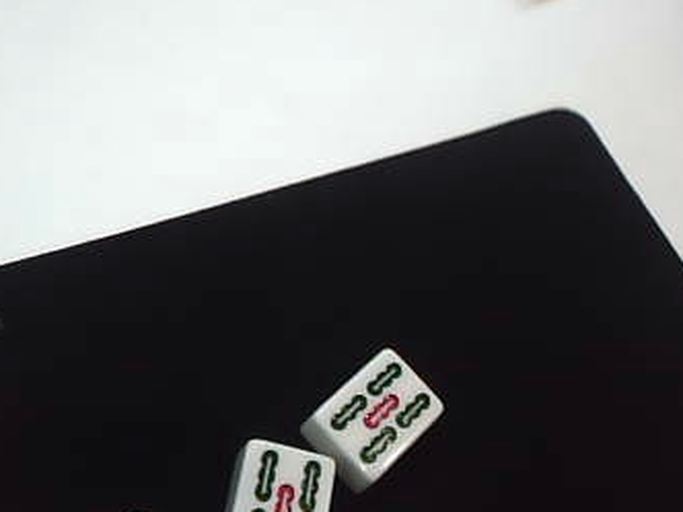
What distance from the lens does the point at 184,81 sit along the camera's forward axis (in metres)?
0.430

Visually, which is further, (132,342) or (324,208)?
(324,208)

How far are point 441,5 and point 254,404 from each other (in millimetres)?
262

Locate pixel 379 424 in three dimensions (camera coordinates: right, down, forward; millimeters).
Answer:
(14, 63, 350)

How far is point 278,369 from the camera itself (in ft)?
1.220

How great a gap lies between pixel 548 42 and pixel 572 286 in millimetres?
158

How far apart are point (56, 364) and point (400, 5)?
272 mm

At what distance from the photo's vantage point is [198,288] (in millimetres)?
378

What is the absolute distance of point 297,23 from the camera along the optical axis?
471 mm

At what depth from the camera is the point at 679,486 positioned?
1.328 ft

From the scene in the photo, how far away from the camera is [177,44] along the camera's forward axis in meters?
0.440

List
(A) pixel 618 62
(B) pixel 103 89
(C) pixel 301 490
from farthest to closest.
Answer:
(A) pixel 618 62, (B) pixel 103 89, (C) pixel 301 490

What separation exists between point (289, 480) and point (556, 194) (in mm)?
215

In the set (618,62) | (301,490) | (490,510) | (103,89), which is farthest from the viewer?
(618,62)

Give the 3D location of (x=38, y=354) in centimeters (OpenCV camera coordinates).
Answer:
(-11.2, 3.6, 34.4)

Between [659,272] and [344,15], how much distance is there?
206mm

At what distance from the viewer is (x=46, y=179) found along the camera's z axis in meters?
0.383

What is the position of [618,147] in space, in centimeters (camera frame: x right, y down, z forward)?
(14.7, -5.8, 49.8)

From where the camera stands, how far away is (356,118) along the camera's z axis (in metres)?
0.452

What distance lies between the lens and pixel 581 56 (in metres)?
0.525

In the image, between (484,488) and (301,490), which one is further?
(484,488)

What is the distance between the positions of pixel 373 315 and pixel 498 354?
5.9 centimetres

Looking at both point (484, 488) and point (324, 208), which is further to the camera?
point (324, 208)
